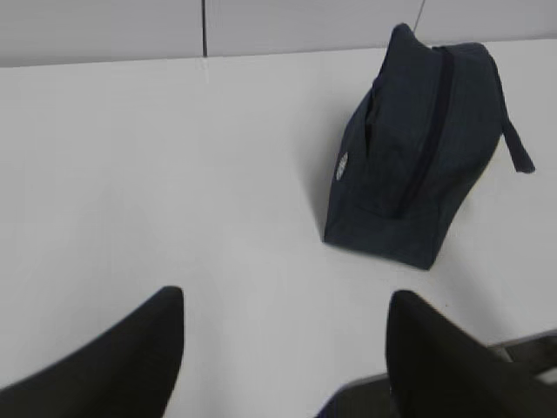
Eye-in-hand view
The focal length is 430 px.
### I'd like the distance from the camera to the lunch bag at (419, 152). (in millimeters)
Close to 346 mm.

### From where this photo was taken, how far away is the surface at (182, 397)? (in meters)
Its depth is about 0.347 m.

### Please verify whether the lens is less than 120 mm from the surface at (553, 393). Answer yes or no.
Yes

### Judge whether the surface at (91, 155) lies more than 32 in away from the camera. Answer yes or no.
No

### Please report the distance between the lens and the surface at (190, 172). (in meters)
Roughly 0.529 m.

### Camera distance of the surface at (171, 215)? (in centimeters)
It's 47.9 cm away.

